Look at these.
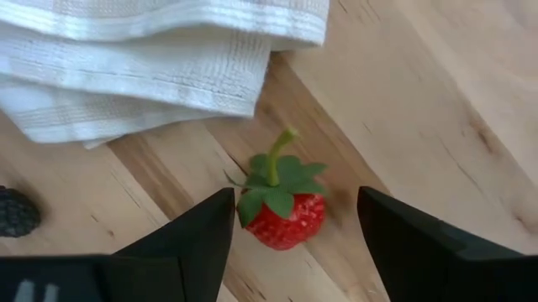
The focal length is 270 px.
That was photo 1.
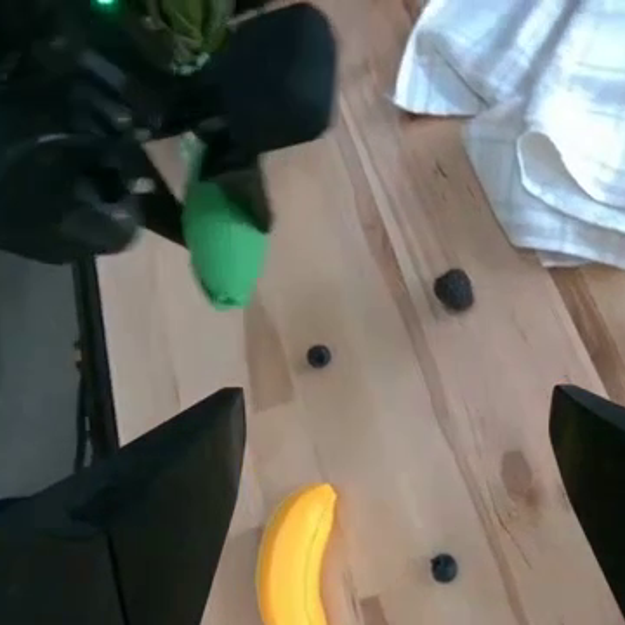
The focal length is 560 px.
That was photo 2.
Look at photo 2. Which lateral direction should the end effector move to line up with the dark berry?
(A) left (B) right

B

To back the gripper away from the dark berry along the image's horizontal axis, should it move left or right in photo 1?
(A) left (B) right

B

